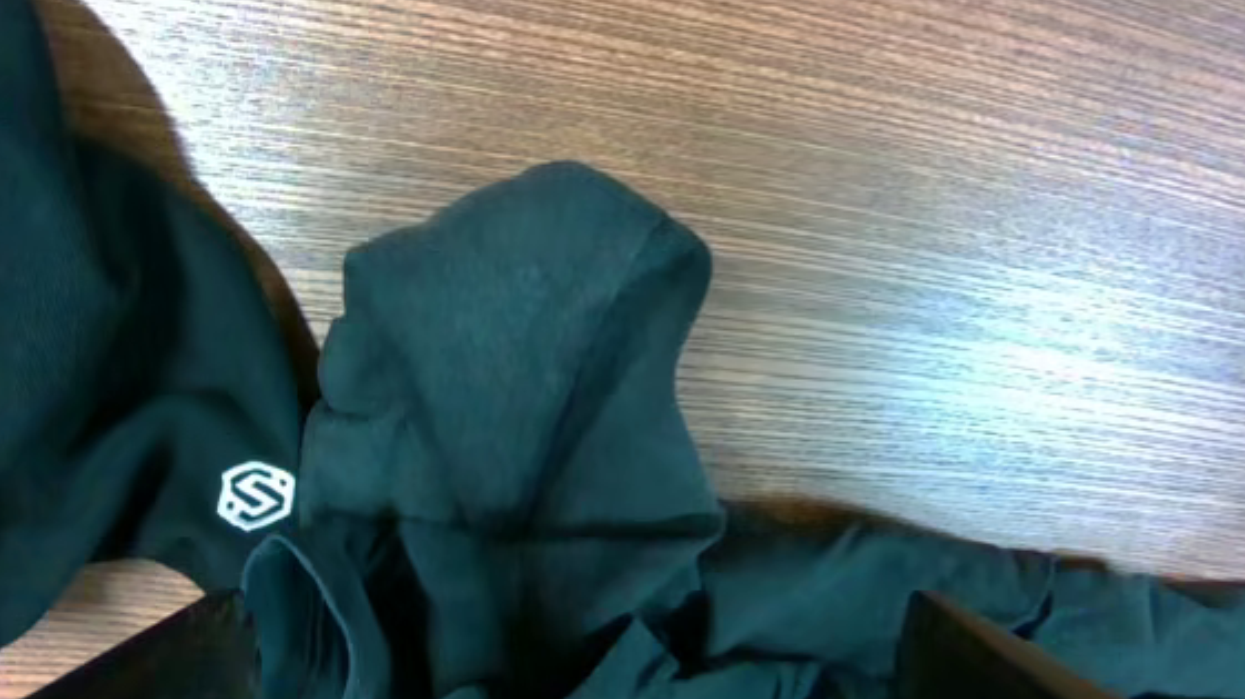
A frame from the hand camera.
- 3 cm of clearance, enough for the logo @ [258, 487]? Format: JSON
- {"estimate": true}
